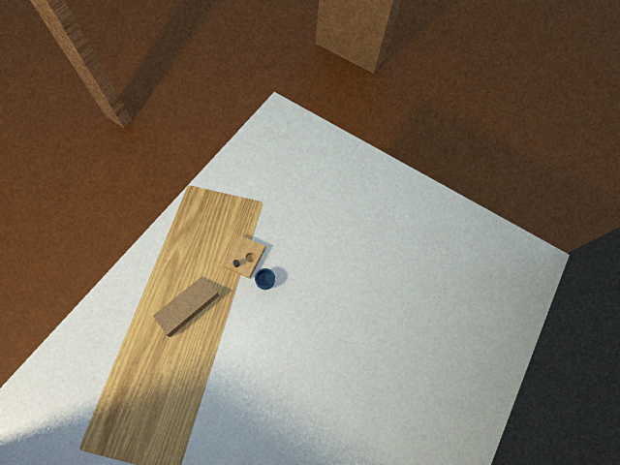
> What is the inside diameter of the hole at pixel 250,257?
roughly 1.0 inches
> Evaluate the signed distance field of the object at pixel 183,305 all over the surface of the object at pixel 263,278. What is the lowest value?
roughly 3.4 inches
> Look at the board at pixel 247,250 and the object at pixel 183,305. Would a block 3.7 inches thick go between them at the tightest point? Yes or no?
no
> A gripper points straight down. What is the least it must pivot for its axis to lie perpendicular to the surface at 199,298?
roughly 24 deg
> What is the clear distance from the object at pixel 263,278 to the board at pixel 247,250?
roughly 0.5 inches
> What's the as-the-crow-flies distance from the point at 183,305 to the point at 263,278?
roughly 7.4 inches
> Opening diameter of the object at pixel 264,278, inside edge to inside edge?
roughly 1.6 inches
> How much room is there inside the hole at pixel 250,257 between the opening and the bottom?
roughly 0.5 inches
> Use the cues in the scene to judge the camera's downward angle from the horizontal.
roughly 66 deg
